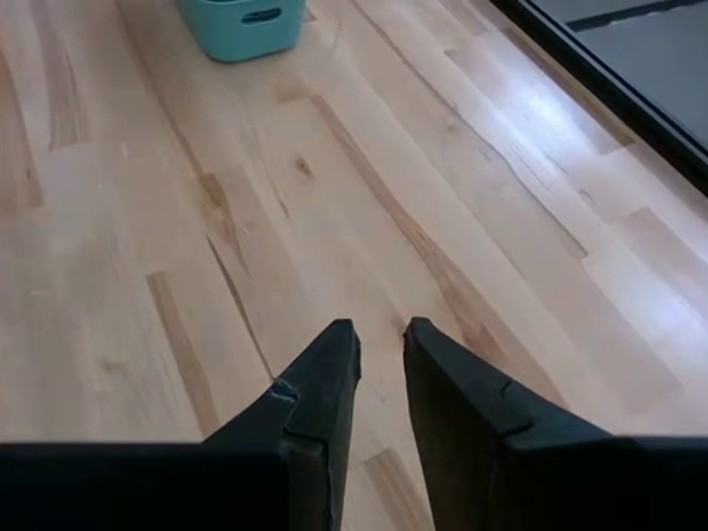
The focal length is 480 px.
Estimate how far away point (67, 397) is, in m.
0.253
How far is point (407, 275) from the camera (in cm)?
31.1
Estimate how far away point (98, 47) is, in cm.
40.5
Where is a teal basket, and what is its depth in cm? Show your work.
Pixel: (244, 30)
Edge pixels: (191, 30), (300, 30)
Apparent size = 300 - 191 = 109 px
Real size ≈ 9.0 cm
Distance = focal length · real size / apparent size = 480 · 9.0 / 109 = 39.6 cm
